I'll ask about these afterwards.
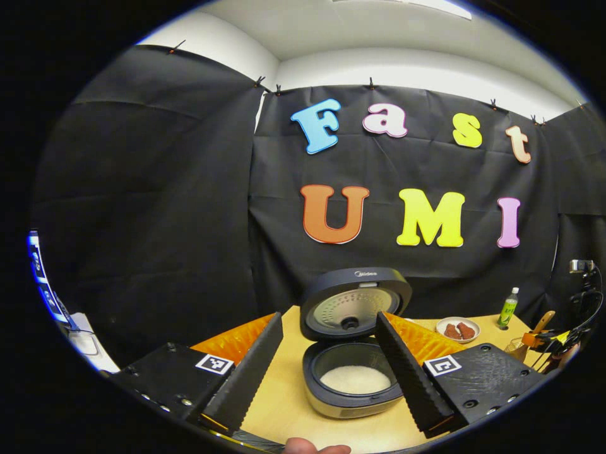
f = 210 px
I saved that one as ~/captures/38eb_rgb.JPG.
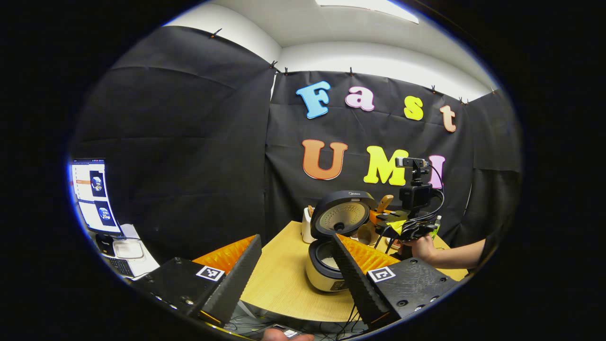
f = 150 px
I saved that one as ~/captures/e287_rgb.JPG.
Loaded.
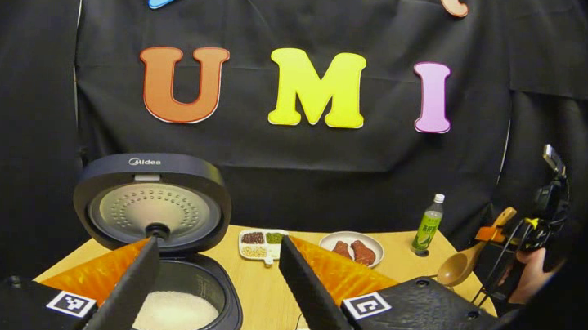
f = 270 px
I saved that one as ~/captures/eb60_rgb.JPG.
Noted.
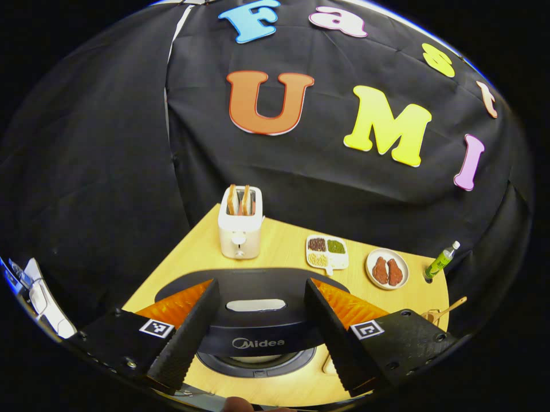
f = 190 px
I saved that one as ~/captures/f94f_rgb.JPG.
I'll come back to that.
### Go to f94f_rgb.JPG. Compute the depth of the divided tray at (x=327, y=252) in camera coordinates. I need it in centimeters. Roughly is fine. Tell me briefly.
Roughly 60 cm from the viewpoint.

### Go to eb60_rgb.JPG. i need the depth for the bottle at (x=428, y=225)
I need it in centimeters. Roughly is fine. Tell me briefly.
Close to 68 cm.

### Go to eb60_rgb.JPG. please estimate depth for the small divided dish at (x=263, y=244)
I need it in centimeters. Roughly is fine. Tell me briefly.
I'd say 73 cm.

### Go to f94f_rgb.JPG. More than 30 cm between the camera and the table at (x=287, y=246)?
yes

